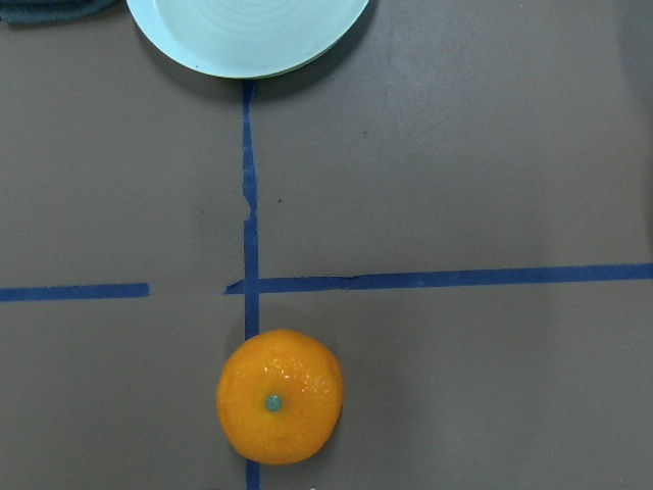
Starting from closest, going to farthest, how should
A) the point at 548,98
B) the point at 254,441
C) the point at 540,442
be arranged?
1. the point at 254,441
2. the point at 540,442
3. the point at 548,98

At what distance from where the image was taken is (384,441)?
0.30 metres

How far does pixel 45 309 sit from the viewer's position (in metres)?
0.33

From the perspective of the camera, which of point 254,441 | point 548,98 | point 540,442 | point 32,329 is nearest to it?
point 254,441

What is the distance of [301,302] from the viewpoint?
31.3 centimetres

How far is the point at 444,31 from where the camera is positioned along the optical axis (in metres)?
0.32

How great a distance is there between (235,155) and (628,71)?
10.47 inches

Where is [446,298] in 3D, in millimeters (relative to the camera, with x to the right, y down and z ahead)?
(76, 36, 304)

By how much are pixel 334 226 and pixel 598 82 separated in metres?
0.20

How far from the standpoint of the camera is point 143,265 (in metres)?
0.33

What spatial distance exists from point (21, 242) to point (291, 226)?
0.20 metres

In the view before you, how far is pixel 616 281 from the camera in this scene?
294 millimetres

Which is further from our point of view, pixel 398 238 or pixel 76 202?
pixel 76 202

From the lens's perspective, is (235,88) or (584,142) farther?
(235,88)

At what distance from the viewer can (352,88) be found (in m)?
0.33

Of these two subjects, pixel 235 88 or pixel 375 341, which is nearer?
pixel 375 341

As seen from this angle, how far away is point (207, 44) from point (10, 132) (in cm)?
16.3

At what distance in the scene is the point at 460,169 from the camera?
31.1cm

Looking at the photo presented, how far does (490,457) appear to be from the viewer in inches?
11.45

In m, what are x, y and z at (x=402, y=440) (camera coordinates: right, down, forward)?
(0.047, 0.124, 0.297)

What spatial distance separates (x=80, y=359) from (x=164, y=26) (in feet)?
0.80

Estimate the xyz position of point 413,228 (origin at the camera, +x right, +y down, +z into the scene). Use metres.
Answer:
(0.057, -0.010, 0.311)

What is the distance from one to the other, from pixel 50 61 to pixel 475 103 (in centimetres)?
31.2
